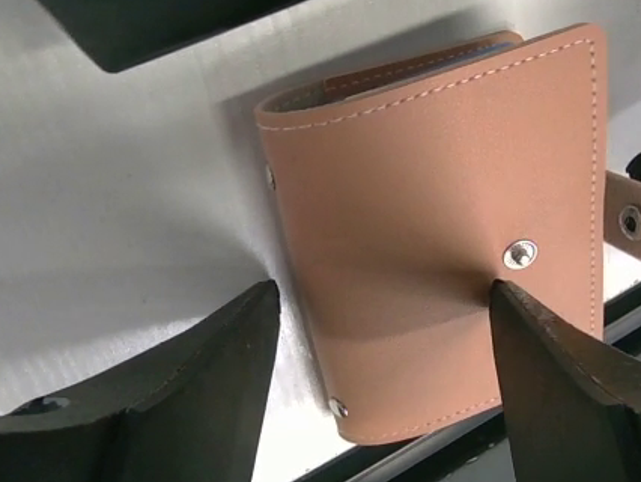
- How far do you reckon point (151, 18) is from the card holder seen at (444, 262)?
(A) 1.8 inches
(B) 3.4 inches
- B
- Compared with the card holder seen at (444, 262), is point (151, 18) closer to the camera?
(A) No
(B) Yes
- B
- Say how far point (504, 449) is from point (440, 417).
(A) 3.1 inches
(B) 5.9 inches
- A
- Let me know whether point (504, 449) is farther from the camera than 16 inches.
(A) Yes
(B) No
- B
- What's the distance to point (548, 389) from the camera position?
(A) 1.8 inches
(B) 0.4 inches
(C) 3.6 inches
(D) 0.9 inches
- C
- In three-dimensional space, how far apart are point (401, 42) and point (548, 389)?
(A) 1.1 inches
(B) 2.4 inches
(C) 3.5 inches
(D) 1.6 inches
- C
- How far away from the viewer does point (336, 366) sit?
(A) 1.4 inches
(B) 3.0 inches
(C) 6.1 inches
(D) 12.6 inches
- C
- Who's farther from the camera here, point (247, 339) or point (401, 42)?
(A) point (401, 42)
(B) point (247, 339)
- A
